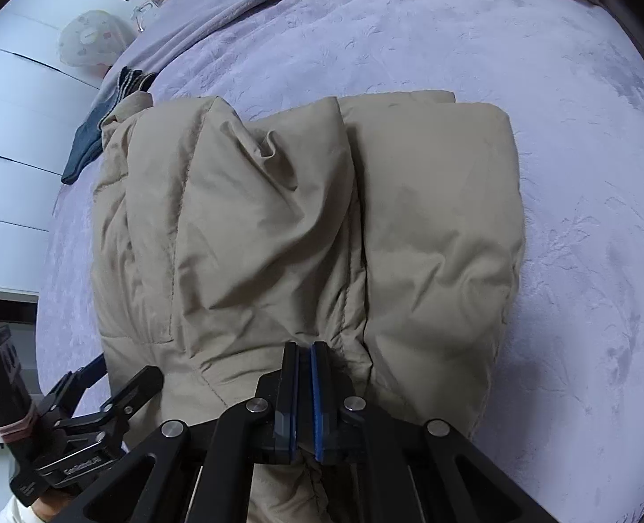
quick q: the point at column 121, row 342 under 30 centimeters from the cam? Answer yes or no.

Yes.

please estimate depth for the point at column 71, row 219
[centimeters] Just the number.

43.0

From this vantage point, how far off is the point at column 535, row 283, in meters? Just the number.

0.116

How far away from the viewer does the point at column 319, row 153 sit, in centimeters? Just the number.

11.4

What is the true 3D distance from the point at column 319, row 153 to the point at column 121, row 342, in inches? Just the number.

7.2

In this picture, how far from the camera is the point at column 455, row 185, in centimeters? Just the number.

10.7

